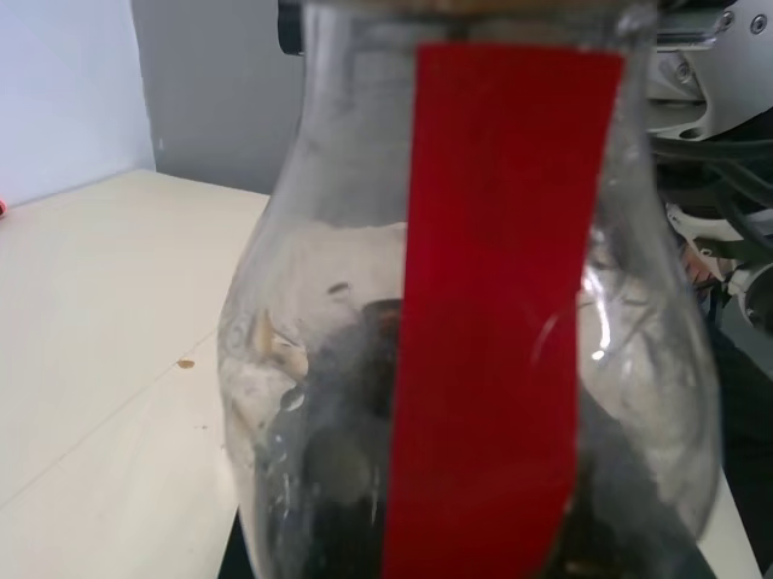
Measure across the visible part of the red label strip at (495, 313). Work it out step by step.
Physical span ≈ 3.1 cm
Edges: (403, 308), (575, 319)
Span in the image = √((575 − 403)² + (319 − 308)²) = 172 px
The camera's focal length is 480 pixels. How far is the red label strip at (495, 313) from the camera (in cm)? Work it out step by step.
Depth = focal length × physical span ÷ span in the image = 480 × 3.1 ÷ 172 = 8.7 cm
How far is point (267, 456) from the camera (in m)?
0.07
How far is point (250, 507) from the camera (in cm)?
7.1
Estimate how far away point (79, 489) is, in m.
0.26
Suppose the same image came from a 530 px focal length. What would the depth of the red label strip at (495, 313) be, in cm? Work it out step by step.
Depth = focal length × physical span ÷ span in the image = 530 × 3.1 ÷ 172 = 9.6 cm
